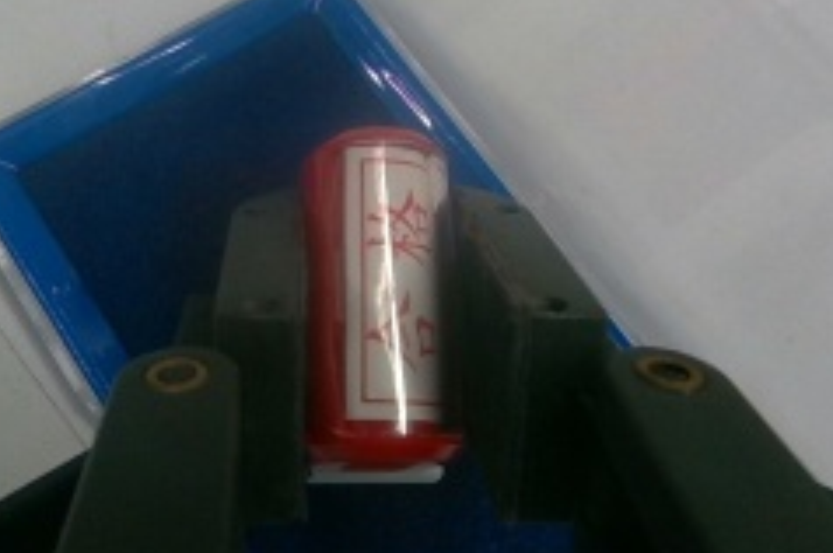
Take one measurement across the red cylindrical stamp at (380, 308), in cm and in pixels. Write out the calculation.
True size ≈ 4.1 cm
Edges: (376, 127), (385, 466)
Size in pixels = √((385 - 376)² + (466 - 127)²) = 339 px
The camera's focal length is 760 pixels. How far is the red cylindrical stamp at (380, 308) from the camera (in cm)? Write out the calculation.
Depth = focal length · true size / size in pixels = 760 · 4.1 / 339 = 9.2 cm
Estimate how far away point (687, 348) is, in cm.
15.6
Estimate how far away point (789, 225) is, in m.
0.17
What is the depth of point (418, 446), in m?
0.08
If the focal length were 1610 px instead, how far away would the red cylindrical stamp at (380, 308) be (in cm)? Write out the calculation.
Depth = focal length · true size / size in pixels = 1610 · 4.1 / 339 = 19.5 cm
